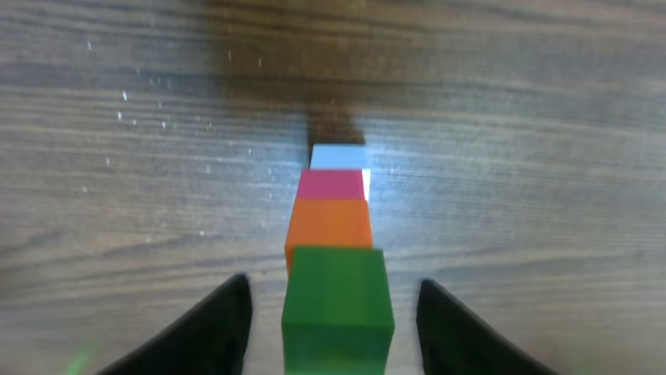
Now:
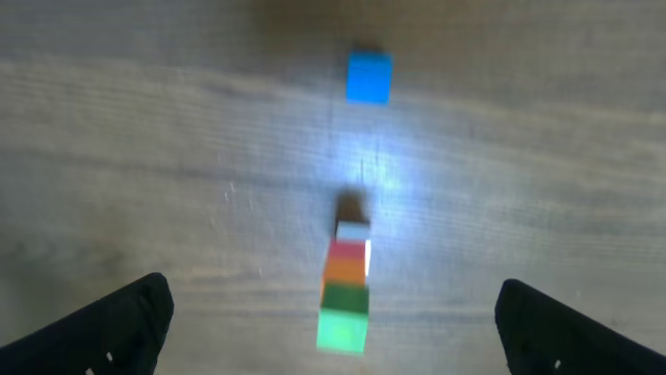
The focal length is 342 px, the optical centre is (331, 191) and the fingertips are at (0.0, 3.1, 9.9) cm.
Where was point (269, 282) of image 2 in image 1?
[218, 248]
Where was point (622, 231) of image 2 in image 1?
out of view
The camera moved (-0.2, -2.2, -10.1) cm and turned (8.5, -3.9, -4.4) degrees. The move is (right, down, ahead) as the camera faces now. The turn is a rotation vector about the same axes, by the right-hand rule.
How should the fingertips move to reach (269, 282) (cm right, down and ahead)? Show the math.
Same point in image 1: (218, 248)
Lens distortion: small
With the camera's turn undone = (218, 248) rotated by (-8.5, 3.9, 4.4) degrees = (234, 292)
Shift in x = 234 - 269 = -35 px
Pixels from centre = 234 - 331 = -97 px
Depth = (focal length × move right - pixels from centre × move ahead) / shift = (342 × (-0.2) - (-97) × (-10.1)) / (-35) = (-68.4 - 979.7) / (-35) = -1048.1 / (-35) = 29.9 cm
Right of the camera = (x - centre x) × depth / focal length = (269 - 331) × 29.9 / 342 = -5.4 cm
Down from the camera = (y - centre y) × depth / focal length = (282 - 191) × 29.9 / 342 = 8.0 cm
From the fingertips = (right, down, depth) - fingertips = (-5.4, 8.0, 29.9) - (0.0, 3.1, 9.9) = (-5.4, 4.9, 20.0) cm
Between the fingers? no
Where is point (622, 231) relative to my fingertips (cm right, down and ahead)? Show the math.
Same point in image 1: out of view, so can't triangulate
Depth ≈ 24.9 cm
Right of the camera ≈ 21.5 cm
Down from the camera ≈ 3.0 cm
From the fingertips = (right, down, depth) - fingertips = (21.5, 3.0, 24.9) - (0.0, 3.1, 9.9) = (21.5, -0.1, 15.0) cm
Between the fingers? no
